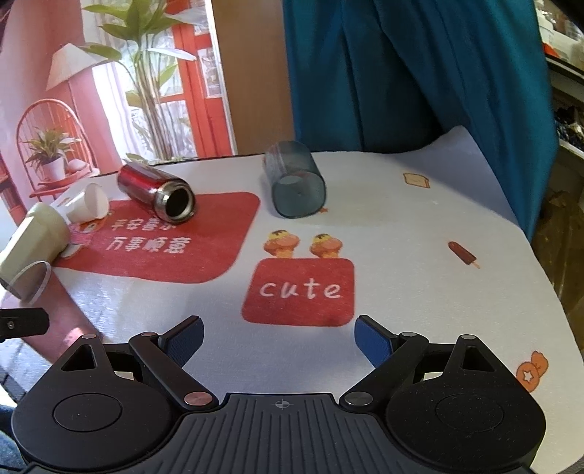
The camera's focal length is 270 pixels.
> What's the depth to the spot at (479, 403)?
About 0.045 meters.
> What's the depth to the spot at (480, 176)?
About 0.321 meters.
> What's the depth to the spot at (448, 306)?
About 0.199 meters.
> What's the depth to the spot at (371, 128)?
About 0.426 meters.
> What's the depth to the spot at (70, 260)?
About 0.316 meters.
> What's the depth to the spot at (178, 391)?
About 0.059 meters.
